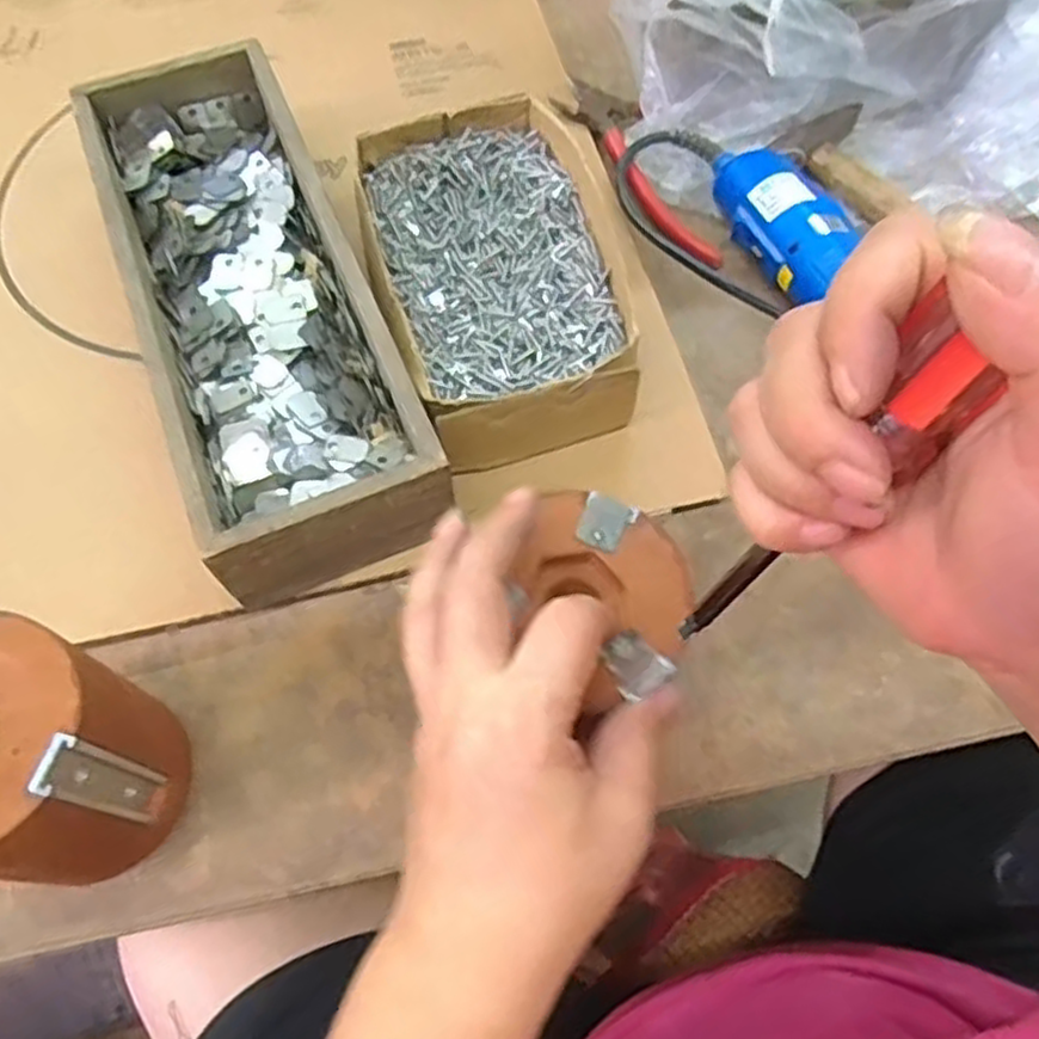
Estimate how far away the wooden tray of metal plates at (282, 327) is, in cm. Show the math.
Endpoints: (171, 60), (344, 576)
True size ≈ 26.1 cm
Apparent size = √((344 − 171)² + (576 − 60)²) = 544 px
Focal length ≈ 840 px
Distance from the camera = focal length × true size / apparent size = 840 × 26.1 / 544 = 40.3 cm
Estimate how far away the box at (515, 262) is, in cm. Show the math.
Endpoints: (449, 114), (553, 451)
True size ≈ 17.5 cm
Apparent size = √((553 − 449)² + (451 − 114)²) = 353 px
Distance from the camera = focal length × true size / apparent size = 840 × 17.5 / 353 = 41.6 cm
